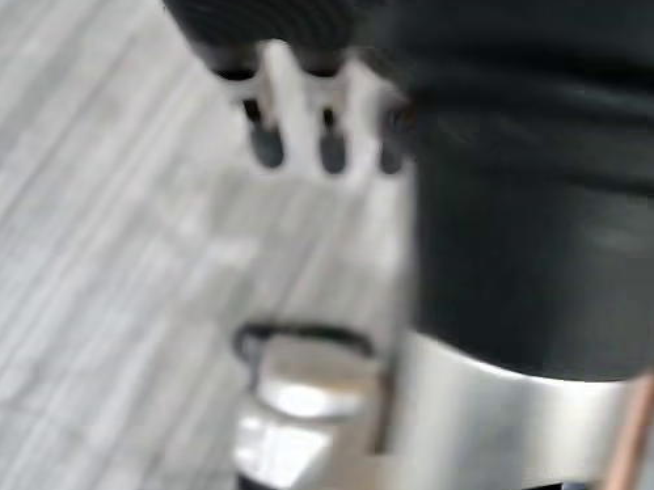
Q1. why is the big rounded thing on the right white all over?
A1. it isn't white all over, it's black up top and silver lower down.

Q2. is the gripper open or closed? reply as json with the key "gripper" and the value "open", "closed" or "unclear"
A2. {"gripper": "unclear"}

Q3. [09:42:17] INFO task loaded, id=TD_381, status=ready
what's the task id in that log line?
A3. it's TD_381

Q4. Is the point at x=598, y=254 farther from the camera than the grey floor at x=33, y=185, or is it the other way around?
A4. The grey floor at x=33, y=185 is more distant.

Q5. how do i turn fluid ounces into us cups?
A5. divide the us fluid ounces by 8 to get cups.

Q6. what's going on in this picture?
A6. it's a blurry close-up of some rounded objects and a few dark prongs over a streaky, wood-look surface.

